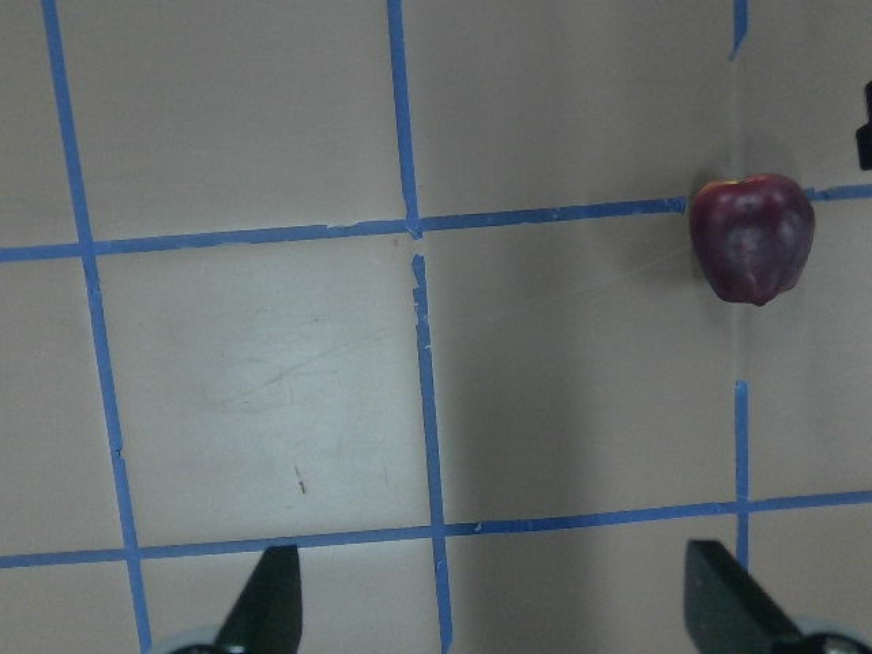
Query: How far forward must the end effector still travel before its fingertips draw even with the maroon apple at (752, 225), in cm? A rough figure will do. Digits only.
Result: 26
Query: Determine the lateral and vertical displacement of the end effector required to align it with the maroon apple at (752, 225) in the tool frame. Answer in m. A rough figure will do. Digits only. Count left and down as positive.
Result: (-0.18, -0.10)
